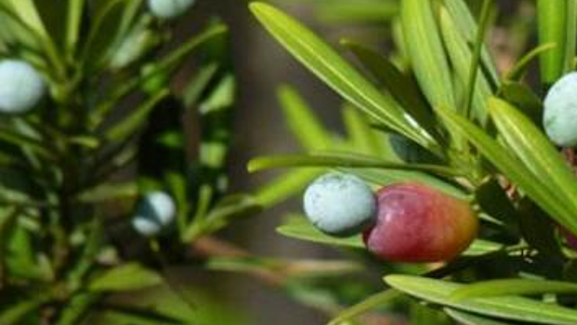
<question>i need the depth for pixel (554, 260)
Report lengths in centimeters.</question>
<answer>Around 31.7 cm.</answer>
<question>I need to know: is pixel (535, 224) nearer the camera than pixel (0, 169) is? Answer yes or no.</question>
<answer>Yes.</answer>
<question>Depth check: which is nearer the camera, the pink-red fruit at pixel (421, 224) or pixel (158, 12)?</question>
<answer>The pink-red fruit at pixel (421, 224).</answer>
